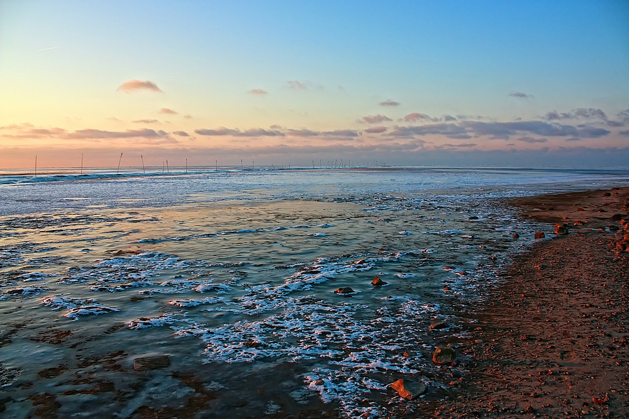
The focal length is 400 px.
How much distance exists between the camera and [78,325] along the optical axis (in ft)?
20.0

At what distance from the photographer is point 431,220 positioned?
59.0 feet

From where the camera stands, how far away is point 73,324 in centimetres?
614

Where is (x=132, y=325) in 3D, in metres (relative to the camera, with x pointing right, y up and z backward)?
(-2.82, -1.79, -6.14)

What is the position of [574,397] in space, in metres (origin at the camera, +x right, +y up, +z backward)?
(2.64, -1.92, -4.04)

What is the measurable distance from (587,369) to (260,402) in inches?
149

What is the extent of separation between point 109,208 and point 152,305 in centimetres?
1836

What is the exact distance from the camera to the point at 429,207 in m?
23.6

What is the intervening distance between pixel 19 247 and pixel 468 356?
12564 millimetres

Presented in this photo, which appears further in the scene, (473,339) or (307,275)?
(307,275)

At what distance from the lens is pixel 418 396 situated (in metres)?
4.18

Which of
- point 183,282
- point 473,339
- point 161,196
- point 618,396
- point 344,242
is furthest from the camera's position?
point 161,196

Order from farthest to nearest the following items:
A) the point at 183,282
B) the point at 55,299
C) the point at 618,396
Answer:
the point at 183,282 → the point at 55,299 → the point at 618,396

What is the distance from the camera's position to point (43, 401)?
4.11m

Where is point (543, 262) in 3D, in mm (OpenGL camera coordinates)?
(5726, -1339, -9938)

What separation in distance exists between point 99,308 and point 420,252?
814cm

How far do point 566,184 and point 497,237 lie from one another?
4299 centimetres

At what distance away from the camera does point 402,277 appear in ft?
29.1

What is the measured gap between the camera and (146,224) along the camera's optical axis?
16.6 m

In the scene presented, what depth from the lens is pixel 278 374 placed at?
474 centimetres

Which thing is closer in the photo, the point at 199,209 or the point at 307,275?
the point at 307,275

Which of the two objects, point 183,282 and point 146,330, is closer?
point 146,330

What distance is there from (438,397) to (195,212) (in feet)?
61.0
